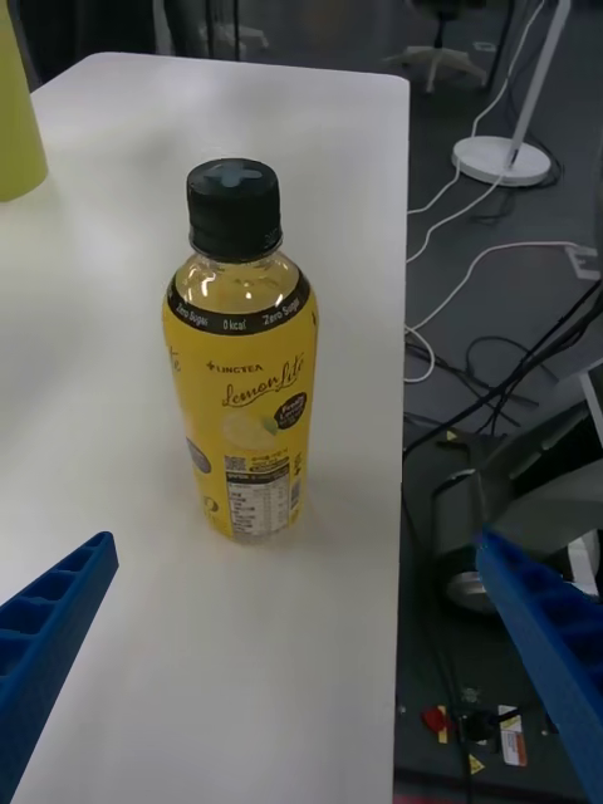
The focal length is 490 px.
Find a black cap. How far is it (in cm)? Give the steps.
Pixel: (233, 207)
Edges: (230, 158), (237, 263)
Size in the image = sqrt((237 - 230)**2 + (263 - 158)**2) = 105 px
True size ~ 3.5 cm
Distance from the camera = focal length * true size / size in the image = 490 * 3.5 / 105 = 16.3 cm
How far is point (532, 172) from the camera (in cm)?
219.1
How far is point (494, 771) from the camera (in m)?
0.672
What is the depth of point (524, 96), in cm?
296.7
